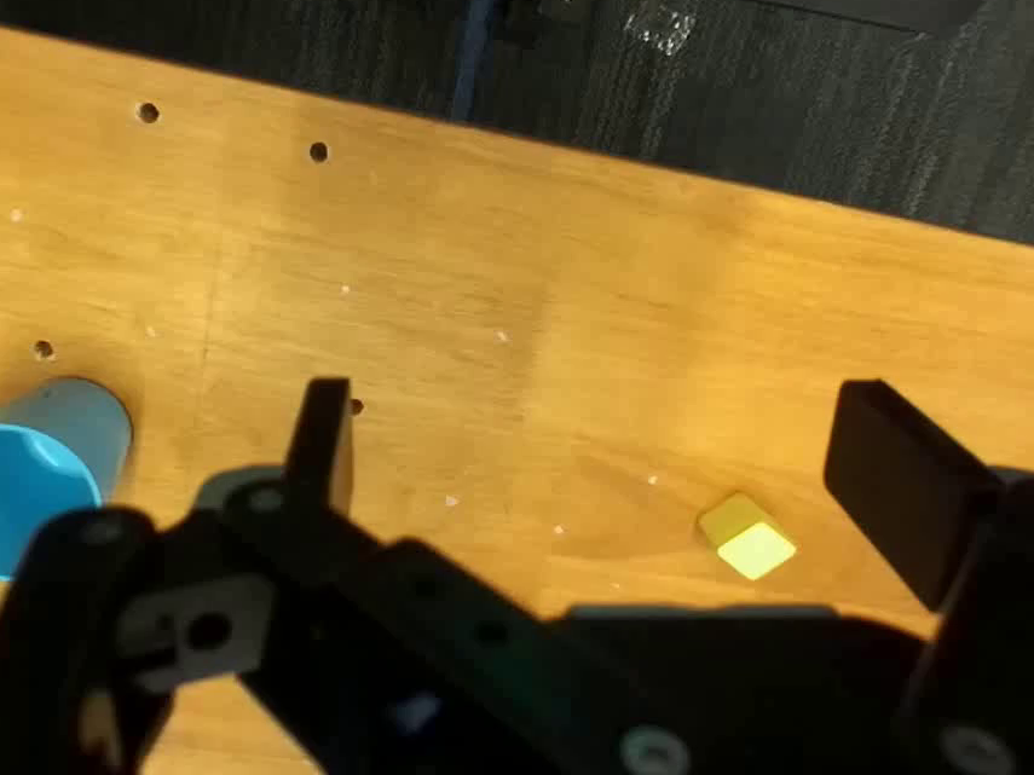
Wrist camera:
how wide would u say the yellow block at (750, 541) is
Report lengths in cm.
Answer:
4.2 centimeters.
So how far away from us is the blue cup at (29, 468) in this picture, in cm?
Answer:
45.2 centimeters.
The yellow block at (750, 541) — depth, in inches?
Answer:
18.4 inches.
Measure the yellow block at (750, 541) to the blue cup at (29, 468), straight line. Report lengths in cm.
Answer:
37.5 centimeters.
